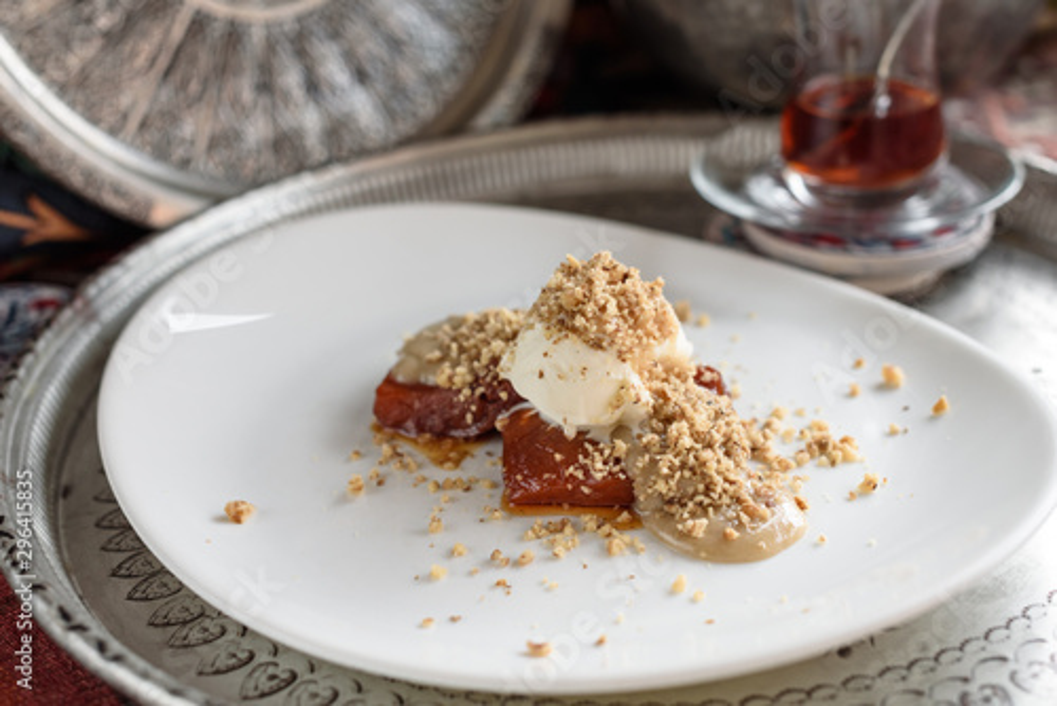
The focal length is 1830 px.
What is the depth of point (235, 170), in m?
0.67
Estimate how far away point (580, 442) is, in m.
0.49
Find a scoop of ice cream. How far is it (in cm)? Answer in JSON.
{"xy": [592, 345], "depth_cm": 48.8}
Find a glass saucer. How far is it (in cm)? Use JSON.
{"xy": [914, 216], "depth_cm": 59.2}
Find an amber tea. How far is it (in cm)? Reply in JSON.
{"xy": [863, 134], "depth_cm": 58.4}
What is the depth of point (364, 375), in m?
0.55
